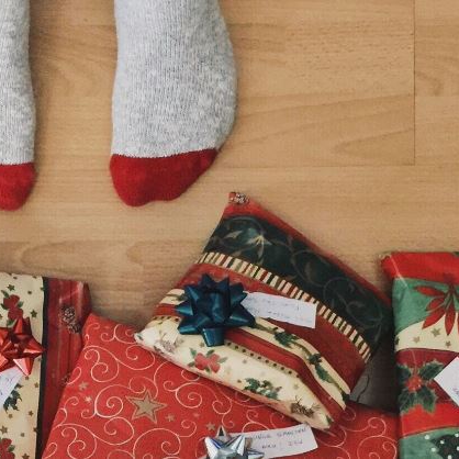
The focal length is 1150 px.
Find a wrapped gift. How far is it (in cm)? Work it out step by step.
Location: (270, 316)
Opposite edges: (185, 276), (365, 362)
Apparent span = √((365 − 185)² + (362 − 276)²) = 199 px
True span ≈ 15.2 cm
Distance from the camera = focal length × true span / apparent span = 1150 × 15.2 / 199 = 87.8 cm
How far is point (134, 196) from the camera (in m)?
0.94
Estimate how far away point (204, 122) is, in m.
0.93
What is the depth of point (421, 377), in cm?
88.2
